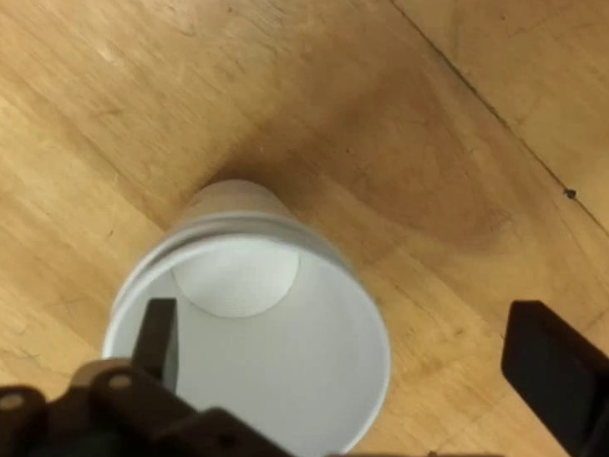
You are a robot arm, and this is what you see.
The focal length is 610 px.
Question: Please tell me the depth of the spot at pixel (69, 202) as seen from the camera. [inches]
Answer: Estimated at 11.7in.

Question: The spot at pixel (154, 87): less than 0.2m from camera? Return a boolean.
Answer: false

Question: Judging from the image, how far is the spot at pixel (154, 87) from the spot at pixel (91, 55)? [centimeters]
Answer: Close to 3.2cm.

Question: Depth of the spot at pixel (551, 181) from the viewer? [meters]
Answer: Somewhere near 0.327m.

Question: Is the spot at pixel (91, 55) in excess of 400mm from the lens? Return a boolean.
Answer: false

